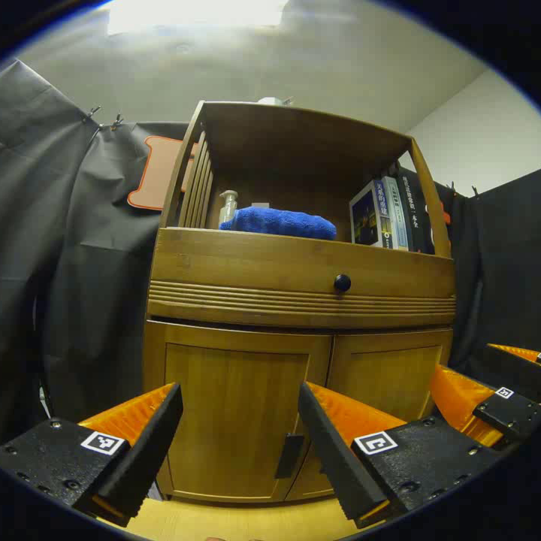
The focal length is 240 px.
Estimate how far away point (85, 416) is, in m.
0.490
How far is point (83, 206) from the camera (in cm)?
61.4
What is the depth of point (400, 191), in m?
0.487
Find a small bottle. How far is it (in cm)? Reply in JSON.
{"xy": [231, 204], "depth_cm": 59.3}
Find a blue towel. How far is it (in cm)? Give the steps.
Pixel: (258, 220)
Edge pixels: (234, 217), (335, 227)
Span in the image = sqrt((335 - 234)**2 + (227 - 217)**2) = 101 px
Physical span ~ 17.3 cm
Depth = focal length * physical span / span in the image = 240 * 17.3 / 101 = 41.1 cm
